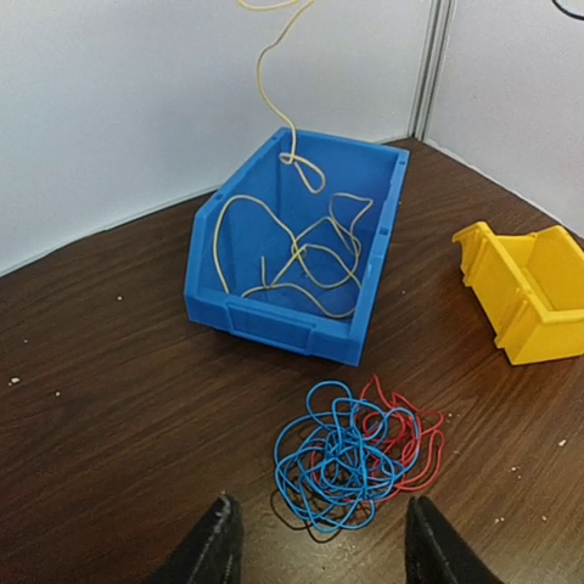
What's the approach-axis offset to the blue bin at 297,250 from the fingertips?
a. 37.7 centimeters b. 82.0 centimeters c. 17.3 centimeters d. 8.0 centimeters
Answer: a
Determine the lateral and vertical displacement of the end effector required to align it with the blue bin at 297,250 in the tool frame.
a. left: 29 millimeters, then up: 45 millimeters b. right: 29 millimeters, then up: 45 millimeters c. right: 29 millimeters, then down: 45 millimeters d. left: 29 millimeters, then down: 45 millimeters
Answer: d
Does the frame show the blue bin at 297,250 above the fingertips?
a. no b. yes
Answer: b
